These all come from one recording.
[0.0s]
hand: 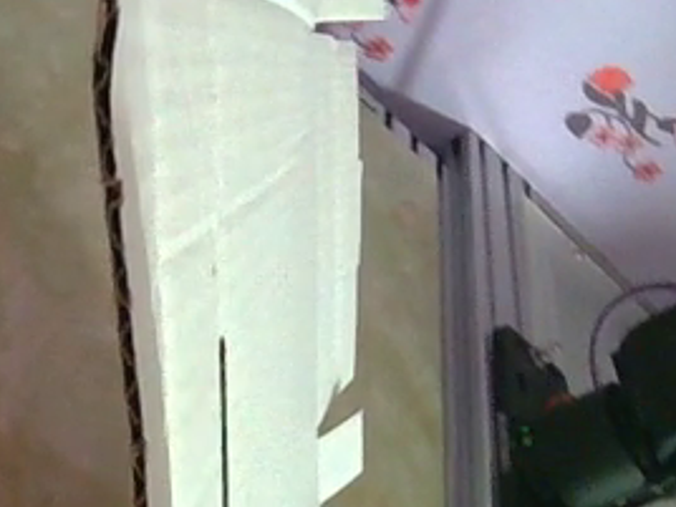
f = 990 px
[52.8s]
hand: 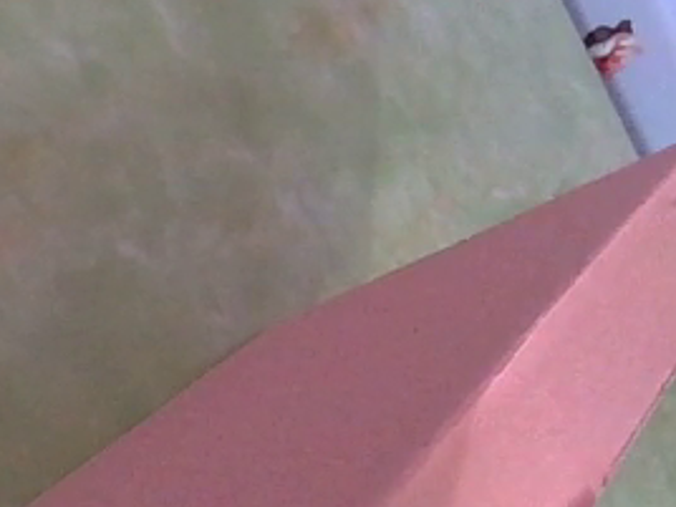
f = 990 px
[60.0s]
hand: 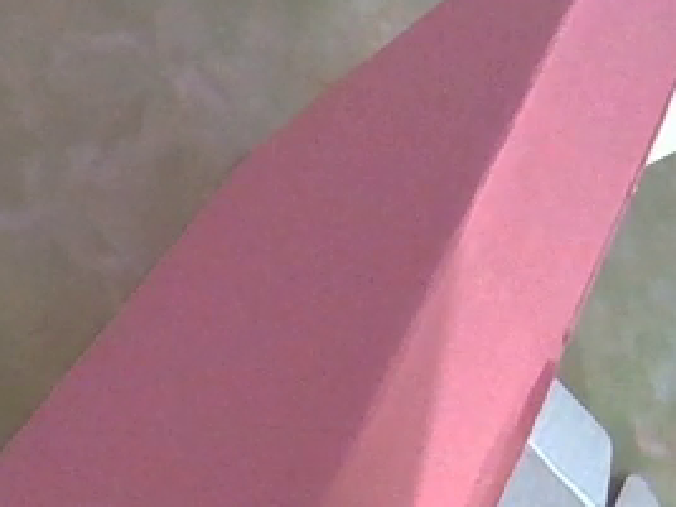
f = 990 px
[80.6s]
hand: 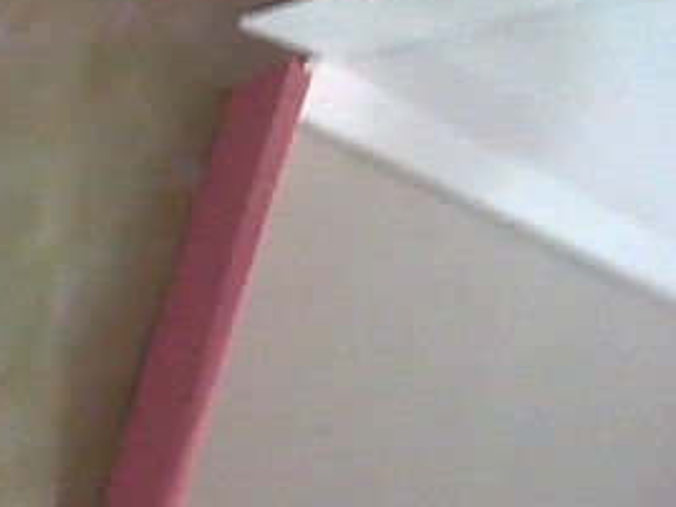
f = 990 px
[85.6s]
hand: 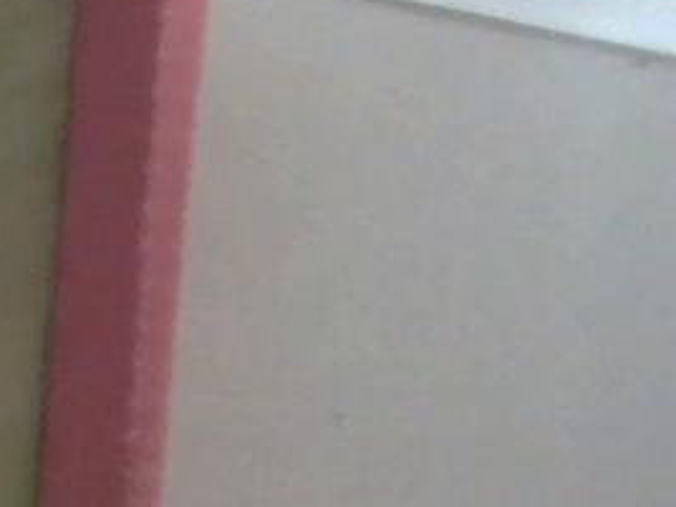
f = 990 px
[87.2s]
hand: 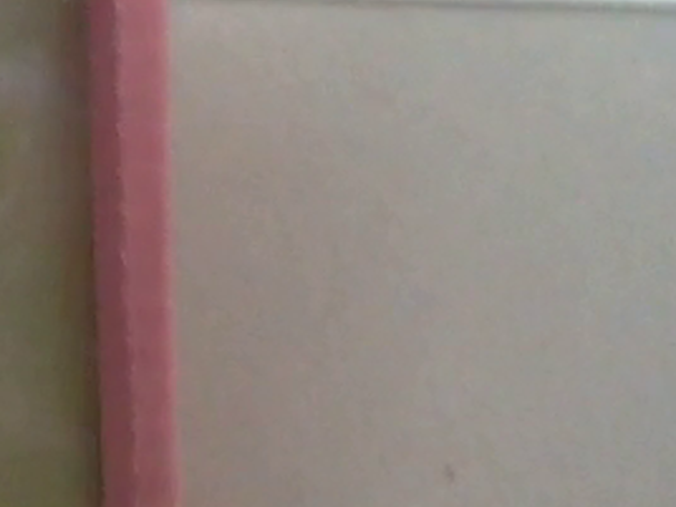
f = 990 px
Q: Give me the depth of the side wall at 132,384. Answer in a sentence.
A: That's 4.8 inches.
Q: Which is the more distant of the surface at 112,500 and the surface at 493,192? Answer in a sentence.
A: The surface at 493,192 lies farther out.
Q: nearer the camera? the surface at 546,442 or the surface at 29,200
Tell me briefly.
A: Looks like the surface at 29,200.
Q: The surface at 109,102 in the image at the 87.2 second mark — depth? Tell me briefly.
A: 4.8 inches from the camera.
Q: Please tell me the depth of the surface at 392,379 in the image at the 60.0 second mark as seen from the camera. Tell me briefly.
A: Depth: 4.3 inches.
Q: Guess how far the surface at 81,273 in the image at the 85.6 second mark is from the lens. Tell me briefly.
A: Depth: 4.8 inches.
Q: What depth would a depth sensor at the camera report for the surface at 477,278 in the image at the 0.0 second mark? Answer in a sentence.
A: The surface at 477,278 in the image at the 0.0 second mark sits about 27.5 inches away.
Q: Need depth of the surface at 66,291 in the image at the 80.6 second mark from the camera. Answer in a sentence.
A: It's 7.7 inches away.
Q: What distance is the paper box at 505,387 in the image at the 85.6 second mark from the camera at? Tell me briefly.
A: Close to 7.1 inches.
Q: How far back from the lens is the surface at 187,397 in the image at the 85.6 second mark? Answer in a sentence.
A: Its depth is about 5.6 inches.
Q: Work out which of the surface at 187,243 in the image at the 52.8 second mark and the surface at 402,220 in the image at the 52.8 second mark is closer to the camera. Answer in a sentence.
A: That's the surface at 187,243 in the image at the 52.8 second mark.
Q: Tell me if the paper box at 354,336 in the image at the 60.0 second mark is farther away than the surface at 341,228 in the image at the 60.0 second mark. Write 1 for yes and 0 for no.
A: 0
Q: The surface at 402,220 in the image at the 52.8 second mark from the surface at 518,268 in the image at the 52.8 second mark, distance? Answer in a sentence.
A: My estimate is 8.3 inches.
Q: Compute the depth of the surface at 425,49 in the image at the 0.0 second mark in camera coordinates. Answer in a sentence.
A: The depth is 31.4 inches.
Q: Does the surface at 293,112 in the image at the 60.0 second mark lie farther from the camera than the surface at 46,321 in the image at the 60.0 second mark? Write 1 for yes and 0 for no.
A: 1
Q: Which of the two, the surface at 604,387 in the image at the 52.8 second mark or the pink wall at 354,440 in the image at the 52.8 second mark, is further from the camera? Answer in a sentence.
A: The surface at 604,387 in the image at the 52.8 second mark is further.
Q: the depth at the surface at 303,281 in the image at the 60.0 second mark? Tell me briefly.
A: 5.9 inches or so.
